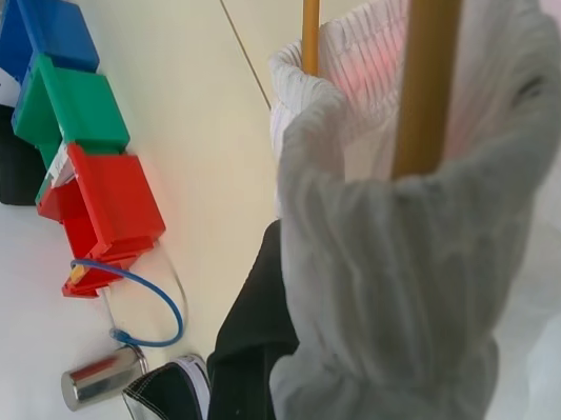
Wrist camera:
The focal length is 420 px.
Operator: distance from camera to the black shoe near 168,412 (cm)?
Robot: 42.6 centimeters
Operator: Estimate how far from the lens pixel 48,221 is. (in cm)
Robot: 63.5 centimeters
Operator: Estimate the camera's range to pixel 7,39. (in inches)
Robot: 24.9 inches
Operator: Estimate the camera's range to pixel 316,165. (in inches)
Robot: 3.4 inches
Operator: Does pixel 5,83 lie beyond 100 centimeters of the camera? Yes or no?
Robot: no
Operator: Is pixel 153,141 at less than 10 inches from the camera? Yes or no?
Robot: no
